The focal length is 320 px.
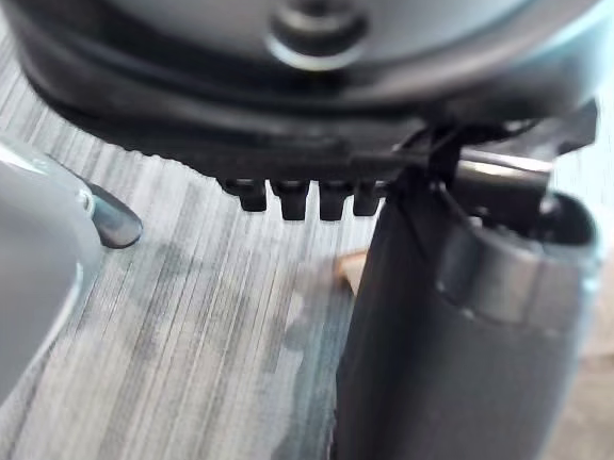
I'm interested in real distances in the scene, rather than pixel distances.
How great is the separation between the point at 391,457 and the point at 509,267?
0.04 metres

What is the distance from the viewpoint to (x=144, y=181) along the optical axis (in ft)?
1.89

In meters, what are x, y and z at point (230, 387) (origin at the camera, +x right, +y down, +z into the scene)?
(-0.122, 0.253, 0.510)

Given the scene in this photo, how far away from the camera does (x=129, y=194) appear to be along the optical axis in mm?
568

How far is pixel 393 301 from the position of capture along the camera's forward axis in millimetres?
59

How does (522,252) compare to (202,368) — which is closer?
(522,252)

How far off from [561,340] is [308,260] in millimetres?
510

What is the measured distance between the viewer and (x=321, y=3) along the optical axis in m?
0.04

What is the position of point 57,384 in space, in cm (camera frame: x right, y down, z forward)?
(-39.4, 24.5, 50.8)

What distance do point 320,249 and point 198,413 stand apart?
12.78 inches

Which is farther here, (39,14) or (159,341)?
(159,341)

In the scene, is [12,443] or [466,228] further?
[12,443]

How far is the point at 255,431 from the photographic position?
1.620 ft

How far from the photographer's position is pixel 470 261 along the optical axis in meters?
0.05

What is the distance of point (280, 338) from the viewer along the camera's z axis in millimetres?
525

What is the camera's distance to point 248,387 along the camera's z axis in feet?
1.67

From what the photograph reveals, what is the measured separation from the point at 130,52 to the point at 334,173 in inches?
1.67

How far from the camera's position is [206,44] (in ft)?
0.15

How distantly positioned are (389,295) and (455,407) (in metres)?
0.02

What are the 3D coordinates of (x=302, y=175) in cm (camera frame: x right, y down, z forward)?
(-0.1, -1.4, 8.0)

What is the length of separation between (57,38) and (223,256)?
527 millimetres
